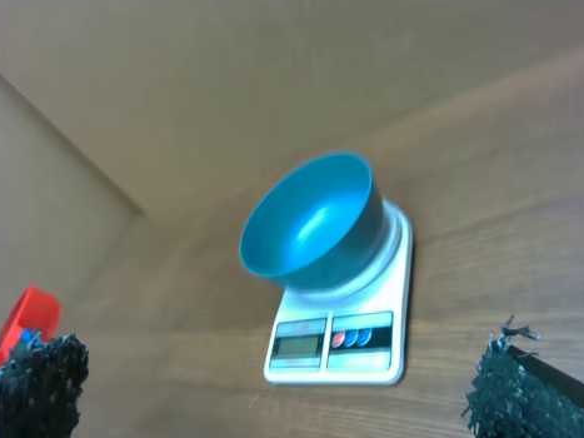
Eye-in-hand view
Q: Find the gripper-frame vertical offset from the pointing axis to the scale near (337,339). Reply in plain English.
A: Move 0.205 m down.
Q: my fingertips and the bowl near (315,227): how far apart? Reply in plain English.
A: I estimate 0.404 m.
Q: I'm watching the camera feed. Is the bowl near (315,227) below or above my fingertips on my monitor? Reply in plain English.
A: The bowl near (315,227) appears above the fingertips in the image.
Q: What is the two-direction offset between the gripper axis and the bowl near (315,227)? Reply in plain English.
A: Move the gripper 0.034 m right and 0.154 m down.
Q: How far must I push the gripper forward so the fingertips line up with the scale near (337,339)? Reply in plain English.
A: 0.234 m in the pointing direction.
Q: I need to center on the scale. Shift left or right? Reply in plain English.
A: Pretty sure it's right.
